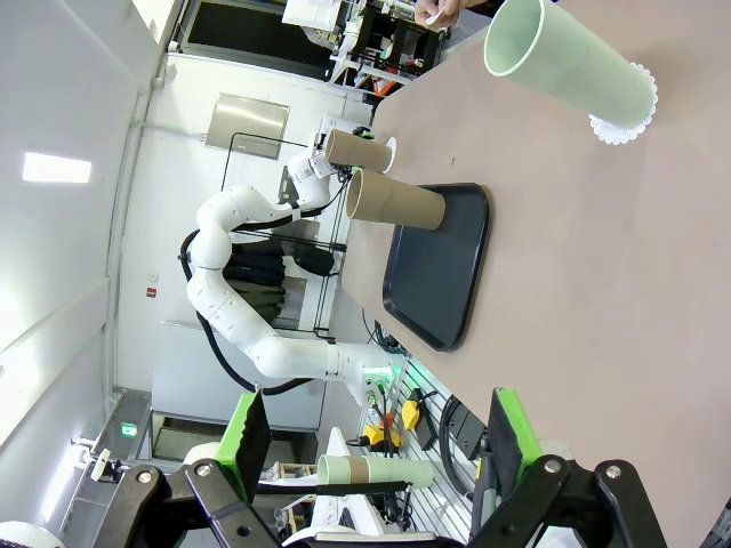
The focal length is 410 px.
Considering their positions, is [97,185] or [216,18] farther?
[216,18]

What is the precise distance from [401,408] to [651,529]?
3.462 feet

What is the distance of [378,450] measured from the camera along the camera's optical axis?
104.6 centimetres

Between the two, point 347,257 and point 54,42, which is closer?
point 347,257

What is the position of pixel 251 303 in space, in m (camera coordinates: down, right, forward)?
(0.183, -1.210, 4.083)

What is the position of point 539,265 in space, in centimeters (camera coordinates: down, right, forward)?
(-2.3, 19.8, 46.1)

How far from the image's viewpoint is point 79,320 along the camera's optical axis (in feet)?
9.884

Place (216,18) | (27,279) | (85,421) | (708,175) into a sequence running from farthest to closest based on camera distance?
(216,18), (85,421), (27,279), (708,175)

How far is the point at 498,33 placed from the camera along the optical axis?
321mm

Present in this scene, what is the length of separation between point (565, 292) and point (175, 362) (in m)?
4.322

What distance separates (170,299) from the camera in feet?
13.907

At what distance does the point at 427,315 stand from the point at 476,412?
0.717 feet

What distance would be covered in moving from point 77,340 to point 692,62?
403.6 cm

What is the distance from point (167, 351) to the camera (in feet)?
12.974

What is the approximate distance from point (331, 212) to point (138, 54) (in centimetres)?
267.2

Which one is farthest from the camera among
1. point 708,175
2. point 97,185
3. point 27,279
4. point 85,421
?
point 85,421

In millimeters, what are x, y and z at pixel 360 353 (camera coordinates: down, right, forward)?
(188, -30, 1130)

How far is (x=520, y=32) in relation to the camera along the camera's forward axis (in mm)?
319

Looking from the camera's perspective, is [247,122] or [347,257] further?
[247,122]

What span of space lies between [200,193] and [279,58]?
5.799ft

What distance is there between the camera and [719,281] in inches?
9.55

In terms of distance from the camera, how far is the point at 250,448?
11.6 cm

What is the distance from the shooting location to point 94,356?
3.614 m
